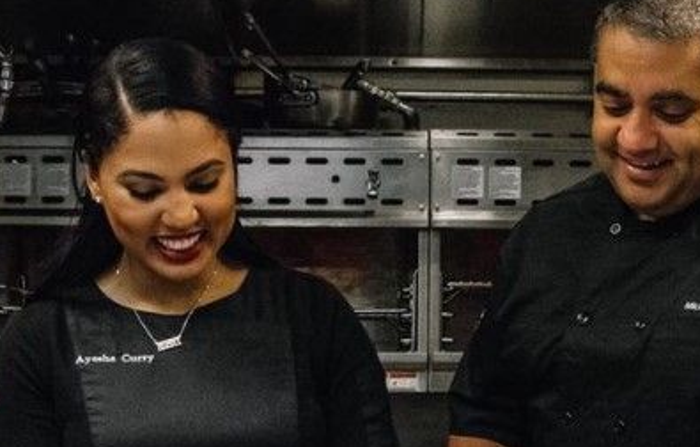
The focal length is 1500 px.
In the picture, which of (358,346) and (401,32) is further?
(401,32)

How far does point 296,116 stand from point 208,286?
1736 mm

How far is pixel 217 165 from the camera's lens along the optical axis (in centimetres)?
211

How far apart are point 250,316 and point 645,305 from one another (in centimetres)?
61

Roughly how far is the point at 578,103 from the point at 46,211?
1561mm

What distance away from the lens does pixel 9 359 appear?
220 centimetres

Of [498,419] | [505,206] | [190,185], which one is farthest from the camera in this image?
[505,206]

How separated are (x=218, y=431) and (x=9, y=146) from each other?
1.94m

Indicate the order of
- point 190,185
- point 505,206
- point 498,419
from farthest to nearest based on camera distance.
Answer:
point 505,206
point 498,419
point 190,185

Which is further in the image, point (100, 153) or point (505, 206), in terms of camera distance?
point (505, 206)

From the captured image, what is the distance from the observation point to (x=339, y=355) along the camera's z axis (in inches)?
89.4

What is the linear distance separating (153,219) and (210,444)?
35 cm

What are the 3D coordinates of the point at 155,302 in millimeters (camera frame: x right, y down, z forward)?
(-293, 119, 2279)

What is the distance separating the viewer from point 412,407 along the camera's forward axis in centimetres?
438

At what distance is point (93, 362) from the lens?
87.4 inches

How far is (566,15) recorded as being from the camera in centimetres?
441

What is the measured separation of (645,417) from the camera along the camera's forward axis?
227 centimetres

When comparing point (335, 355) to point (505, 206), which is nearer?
point (335, 355)

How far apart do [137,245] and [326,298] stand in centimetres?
32

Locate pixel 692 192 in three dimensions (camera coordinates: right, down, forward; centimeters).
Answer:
(52, -5, 228)

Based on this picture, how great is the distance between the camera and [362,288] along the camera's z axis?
4093 millimetres

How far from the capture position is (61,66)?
3.95 meters

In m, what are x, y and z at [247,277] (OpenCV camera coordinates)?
(-0.16, 0.08, 2.32)
